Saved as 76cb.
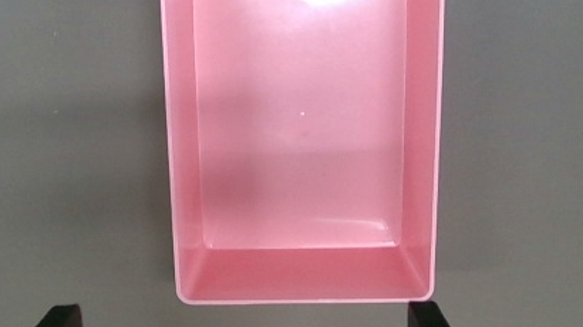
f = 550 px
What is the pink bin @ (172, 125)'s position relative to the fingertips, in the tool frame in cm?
8.4 centimetres to the left, 0.8 centimetres up, 33.6 centimetres forward
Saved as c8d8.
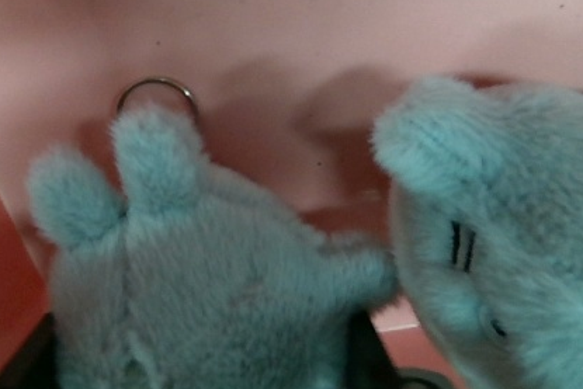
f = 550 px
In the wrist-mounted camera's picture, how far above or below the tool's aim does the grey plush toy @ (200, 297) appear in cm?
2.7 centimetres up
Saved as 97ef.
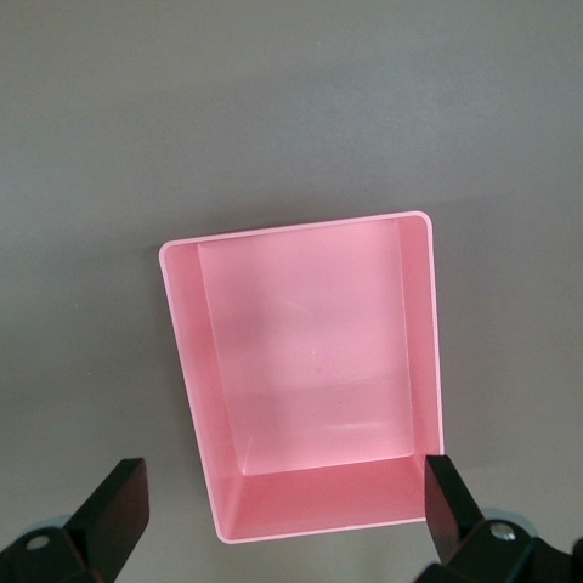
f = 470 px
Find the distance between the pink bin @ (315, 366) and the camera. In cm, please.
54.6 centimetres
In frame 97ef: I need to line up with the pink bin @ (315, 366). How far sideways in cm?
1.2 centimetres to the right
